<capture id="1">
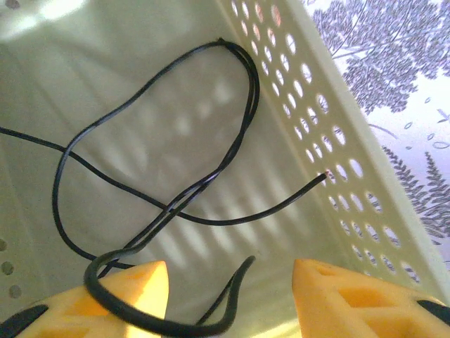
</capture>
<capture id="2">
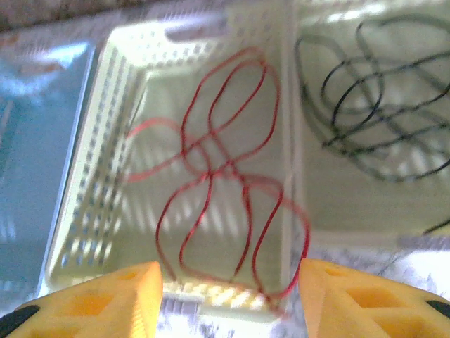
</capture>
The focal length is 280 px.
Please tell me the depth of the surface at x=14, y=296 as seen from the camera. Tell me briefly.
About 0.334m from the camera.

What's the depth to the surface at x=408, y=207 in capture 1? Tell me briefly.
0.094m from the camera.

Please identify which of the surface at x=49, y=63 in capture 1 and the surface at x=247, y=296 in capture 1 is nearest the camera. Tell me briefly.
Should be the surface at x=247, y=296 in capture 1.

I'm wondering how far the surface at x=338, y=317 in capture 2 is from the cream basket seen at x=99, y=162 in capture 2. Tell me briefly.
~0.291m

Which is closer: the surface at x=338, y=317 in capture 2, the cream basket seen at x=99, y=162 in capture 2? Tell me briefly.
The surface at x=338, y=317 in capture 2 is the nearer one.

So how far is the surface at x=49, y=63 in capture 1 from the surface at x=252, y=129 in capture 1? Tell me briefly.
It's about 0.158m.

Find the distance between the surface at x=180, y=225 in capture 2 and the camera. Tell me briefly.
I'd estimate 0.306m.

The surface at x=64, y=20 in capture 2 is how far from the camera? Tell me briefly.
Its depth is about 0.502m.

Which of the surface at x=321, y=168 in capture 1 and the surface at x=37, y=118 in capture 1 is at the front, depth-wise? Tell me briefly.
Pretty sure it's the surface at x=321, y=168 in capture 1.

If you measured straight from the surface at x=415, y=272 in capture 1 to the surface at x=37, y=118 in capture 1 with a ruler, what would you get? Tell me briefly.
It's about 0.241m.

